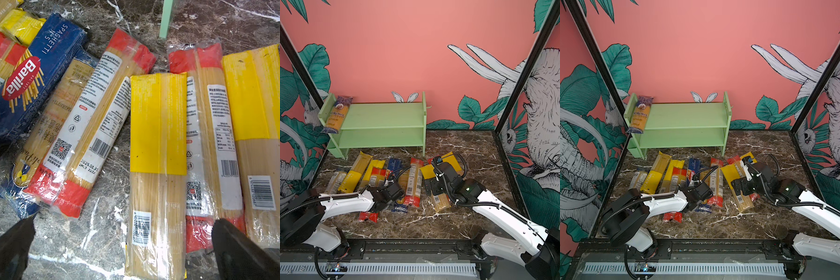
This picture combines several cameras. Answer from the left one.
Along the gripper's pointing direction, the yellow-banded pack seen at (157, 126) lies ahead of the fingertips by 17.0 centimeters.
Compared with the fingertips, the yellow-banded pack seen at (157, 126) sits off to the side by 5.5 centimeters right.
